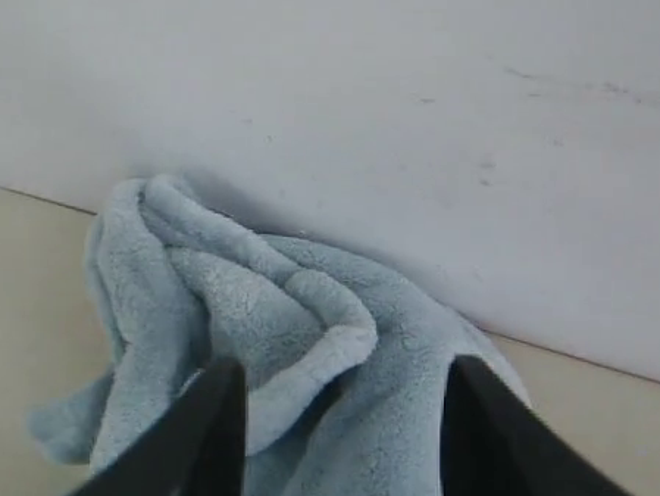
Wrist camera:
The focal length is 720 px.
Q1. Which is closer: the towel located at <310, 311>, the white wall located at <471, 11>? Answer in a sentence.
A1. The towel located at <310, 311> and the white wall located at <471, 11> differ in depth, and the closer of them is the white wall.

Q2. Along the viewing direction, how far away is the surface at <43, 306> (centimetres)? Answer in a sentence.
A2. The range from the camera to the surface at <43, 306> is 57.2 centimetres.

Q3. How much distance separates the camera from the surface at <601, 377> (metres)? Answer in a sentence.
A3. Seen from the camera, the surface at <601, 377> lies at a depth of 0.288 metres.

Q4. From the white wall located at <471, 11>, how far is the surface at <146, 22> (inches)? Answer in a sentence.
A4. The direct distance between the white wall located at <471, 11> and the surface at <146, 22> works out to 5.9 inches.

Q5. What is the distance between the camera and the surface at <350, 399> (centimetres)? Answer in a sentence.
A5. From the viewpoint of this photo, the surface at <350, 399> is 26.1 centimetres away.

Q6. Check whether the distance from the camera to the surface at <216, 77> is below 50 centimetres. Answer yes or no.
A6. yes

